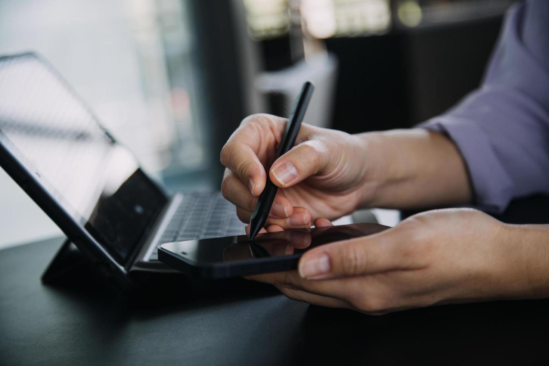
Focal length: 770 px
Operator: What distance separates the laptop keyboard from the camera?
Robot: 0.64 m.
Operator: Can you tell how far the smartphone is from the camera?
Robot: 0.48 m.
